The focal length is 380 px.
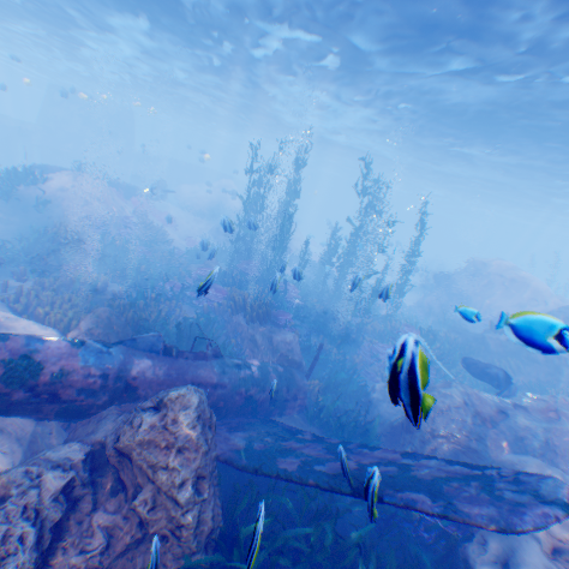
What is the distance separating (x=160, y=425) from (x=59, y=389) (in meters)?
2.19

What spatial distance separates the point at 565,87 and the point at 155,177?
3945cm

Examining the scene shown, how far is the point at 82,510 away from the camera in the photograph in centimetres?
509

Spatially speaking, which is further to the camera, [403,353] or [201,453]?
[201,453]

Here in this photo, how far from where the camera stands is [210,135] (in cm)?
6239

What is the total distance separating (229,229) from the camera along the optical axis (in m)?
11.8

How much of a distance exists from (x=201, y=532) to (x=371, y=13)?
16.5m

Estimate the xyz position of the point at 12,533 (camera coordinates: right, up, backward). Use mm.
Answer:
(-2877, -2614, -4017)

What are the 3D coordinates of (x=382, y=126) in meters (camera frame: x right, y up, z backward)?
(7.30, 12.00, -28.96)

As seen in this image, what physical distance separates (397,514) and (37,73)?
208 ft

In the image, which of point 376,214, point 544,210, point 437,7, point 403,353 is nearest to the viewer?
point 403,353

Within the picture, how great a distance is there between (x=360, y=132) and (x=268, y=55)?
14019mm

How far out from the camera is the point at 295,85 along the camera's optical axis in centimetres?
2470

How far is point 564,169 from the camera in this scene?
2751 centimetres

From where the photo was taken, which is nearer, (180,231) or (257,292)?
(257,292)

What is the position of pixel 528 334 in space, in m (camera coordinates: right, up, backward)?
(2.33, -0.47, -3.87)

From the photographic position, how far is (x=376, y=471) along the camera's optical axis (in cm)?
388

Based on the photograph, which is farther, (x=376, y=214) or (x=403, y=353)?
(x=376, y=214)

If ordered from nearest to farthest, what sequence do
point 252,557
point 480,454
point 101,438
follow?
point 252,557 → point 101,438 → point 480,454

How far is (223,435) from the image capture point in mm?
7468

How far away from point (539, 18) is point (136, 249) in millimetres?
18303

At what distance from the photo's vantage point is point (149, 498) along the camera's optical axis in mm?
5054

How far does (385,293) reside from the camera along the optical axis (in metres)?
8.66
